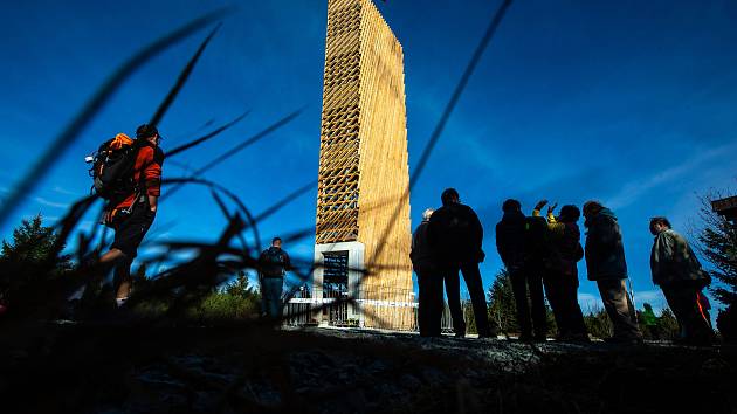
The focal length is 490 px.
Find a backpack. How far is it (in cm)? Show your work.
Pixel: (115, 168)
Edge pixels: (108, 200), (122, 133)
Size in the image = √((122 − 108)² + (200 − 133)²) = 68 px
True size ≈ 62.3 cm
Distance = focal length × true size ÷ size in the image = 490 × 62.3 ÷ 68 = 448.9 cm
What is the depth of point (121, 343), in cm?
326.3
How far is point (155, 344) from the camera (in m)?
3.230
